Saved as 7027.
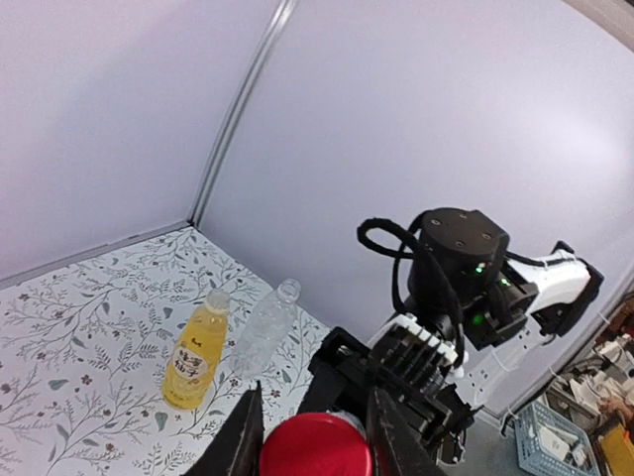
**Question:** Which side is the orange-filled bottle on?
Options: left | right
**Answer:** left

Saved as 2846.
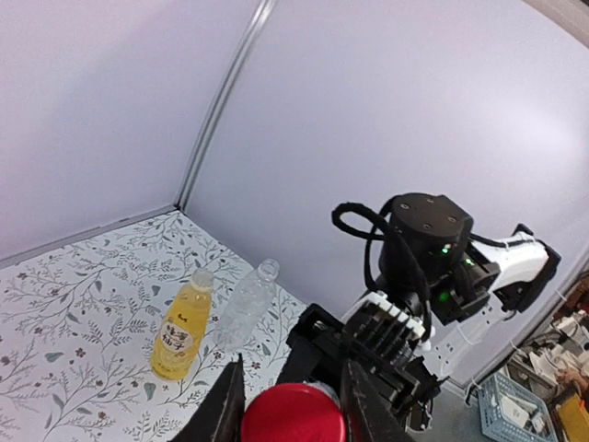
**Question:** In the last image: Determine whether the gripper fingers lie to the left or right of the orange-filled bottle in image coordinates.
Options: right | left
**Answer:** right

